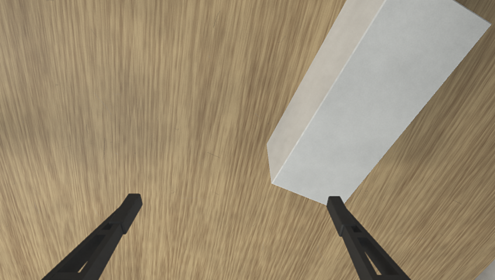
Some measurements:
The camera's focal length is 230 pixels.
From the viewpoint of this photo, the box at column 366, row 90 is 16.0 cm away.
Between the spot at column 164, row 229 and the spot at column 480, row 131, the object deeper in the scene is the spot at column 164, row 229.
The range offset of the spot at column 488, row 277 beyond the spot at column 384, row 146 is 32.6 cm.
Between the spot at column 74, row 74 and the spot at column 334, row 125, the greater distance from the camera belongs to the spot at column 74, row 74.
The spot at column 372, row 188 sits 28.6 cm from the camera.
